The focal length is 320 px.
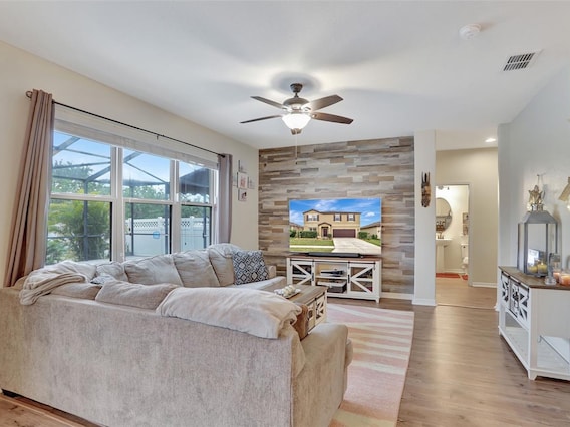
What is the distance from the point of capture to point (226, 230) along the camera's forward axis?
4.84 m

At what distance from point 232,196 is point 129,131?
201 centimetres

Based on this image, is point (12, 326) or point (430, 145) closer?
point (12, 326)

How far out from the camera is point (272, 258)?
19.4 feet

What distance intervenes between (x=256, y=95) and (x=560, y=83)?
9.05 ft

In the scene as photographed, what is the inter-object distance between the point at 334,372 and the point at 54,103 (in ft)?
9.66

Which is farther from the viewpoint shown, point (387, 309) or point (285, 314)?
point (387, 309)

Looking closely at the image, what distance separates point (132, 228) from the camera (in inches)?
143

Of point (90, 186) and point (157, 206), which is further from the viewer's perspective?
point (157, 206)

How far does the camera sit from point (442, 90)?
3.12m

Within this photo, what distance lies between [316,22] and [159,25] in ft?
3.46

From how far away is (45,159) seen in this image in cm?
257

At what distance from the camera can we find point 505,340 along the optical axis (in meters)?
3.20

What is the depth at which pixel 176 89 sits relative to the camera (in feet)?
10.5

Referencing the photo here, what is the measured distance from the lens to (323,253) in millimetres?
5353

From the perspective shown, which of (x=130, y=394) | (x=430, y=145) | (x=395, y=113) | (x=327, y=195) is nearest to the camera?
(x=130, y=394)

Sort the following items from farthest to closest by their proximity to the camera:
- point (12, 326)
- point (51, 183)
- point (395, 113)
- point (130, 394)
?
point (395, 113) → point (51, 183) → point (12, 326) → point (130, 394)

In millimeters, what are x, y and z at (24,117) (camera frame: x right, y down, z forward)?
(-2020, -745, 2541)

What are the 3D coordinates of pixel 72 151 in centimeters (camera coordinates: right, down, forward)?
(-196, -57, 301)

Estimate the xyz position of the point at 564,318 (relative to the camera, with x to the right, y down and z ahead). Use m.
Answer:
(2.17, 0.82, 2.37)

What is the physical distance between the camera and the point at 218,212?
485 cm

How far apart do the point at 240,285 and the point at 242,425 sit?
2.58 m

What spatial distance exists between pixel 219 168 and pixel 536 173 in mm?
3980
